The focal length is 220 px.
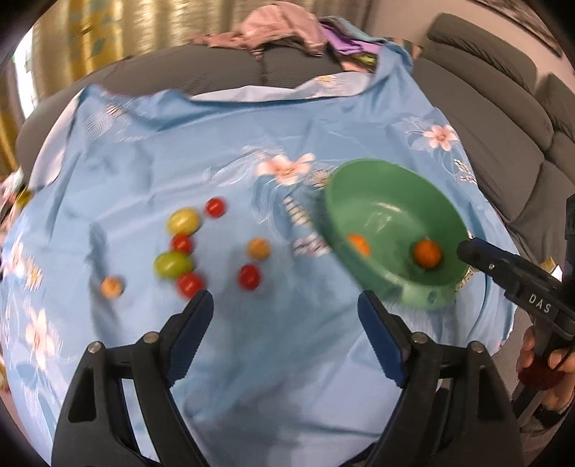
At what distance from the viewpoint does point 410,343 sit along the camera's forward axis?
0.066m

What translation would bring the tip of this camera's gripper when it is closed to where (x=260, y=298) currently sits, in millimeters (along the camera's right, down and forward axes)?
(-30, 34, 101)

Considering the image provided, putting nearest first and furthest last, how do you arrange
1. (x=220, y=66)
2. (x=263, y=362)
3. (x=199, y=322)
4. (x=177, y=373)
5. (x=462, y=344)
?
(x=177, y=373), (x=199, y=322), (x=263, y=362), (x=462, y=344), (x=220, y=66)

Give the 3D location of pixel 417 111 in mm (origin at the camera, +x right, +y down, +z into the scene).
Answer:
(434, -416, 564)

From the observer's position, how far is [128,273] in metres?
0.221

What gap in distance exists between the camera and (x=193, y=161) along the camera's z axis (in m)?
0.346

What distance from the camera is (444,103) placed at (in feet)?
1.712

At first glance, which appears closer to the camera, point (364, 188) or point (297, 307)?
point (297, 307)

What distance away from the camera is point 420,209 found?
30.7 centimetres

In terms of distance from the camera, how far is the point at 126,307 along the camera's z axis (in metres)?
0.196

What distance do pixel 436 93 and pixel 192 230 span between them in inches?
33.87

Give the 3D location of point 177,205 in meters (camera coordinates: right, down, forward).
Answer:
(-0.159, -0.042, 0.287)

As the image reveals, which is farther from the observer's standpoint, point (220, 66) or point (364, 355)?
point (220, 66)

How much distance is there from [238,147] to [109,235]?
28.0 centimetres

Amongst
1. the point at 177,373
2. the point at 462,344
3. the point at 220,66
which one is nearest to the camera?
the point at 177,373

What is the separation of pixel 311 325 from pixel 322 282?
0.155ft

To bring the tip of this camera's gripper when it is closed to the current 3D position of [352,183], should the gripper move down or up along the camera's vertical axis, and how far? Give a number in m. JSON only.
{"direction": "up", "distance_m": 0.107}

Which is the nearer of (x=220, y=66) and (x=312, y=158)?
(x=312, y=158)

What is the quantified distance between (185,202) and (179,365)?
27.0 cm

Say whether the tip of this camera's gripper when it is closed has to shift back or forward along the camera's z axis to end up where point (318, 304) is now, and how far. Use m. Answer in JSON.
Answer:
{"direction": "forward", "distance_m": 0.089}

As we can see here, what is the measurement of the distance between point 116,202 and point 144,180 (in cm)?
5.8

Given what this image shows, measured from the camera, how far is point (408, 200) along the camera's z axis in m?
0.315

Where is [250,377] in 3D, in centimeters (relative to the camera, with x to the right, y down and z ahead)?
(-3.4, 12.9, 16.8)

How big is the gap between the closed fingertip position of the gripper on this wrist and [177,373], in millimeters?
81

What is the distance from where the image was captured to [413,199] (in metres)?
0.309

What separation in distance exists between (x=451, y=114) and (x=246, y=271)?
806 millimetres

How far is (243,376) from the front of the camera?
0.169 metres
